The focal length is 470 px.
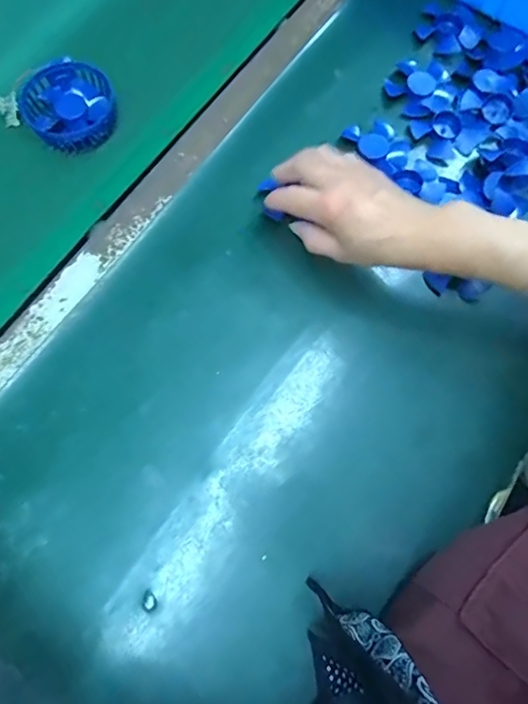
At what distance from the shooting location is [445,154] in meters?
0.492

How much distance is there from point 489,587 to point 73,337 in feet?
1.183

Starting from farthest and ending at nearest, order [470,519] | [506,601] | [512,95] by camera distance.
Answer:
[512,95], [470,519], [506,601]

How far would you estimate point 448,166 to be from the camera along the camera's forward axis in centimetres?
49.2

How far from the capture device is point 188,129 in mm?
494

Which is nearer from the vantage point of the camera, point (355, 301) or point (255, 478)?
point (255, 478)

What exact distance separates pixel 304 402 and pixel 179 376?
112 millimetres

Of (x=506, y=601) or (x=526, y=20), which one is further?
(x=526, y=20)

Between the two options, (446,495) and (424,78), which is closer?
(446,495)

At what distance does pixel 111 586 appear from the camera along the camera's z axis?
0.360m

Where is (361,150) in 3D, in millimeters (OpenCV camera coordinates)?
(98, -202, 474)

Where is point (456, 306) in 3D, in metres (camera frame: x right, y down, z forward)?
(0.181, -0.043, 0.446)

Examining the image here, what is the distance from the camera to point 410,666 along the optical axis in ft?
0.856

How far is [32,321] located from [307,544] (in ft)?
1.005

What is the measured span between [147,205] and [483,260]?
0.307 m

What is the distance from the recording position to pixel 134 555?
369 mm

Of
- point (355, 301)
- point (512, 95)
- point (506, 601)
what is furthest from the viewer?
point (512, 95)

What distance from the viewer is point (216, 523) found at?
0.381 metres

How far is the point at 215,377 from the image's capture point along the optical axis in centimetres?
41.7

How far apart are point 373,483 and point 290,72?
1.408ft

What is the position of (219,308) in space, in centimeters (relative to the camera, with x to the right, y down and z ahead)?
(-4.1, -4.0, 43.4)

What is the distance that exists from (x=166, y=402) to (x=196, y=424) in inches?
1.26

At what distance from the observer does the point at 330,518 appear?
1.276 feet
